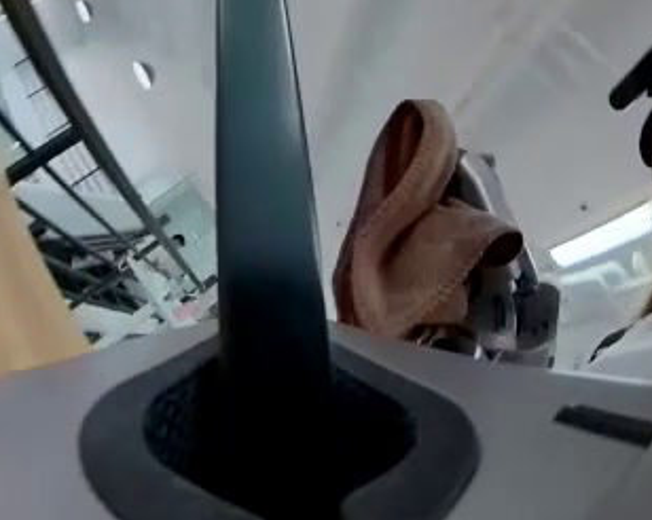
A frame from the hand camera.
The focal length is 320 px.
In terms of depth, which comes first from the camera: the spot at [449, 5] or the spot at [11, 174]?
spot at [11, 174]
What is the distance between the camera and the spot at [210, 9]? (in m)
3.50
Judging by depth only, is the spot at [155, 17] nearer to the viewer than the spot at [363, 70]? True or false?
False
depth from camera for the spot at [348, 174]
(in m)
4.86
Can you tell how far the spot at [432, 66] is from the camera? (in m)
2.65
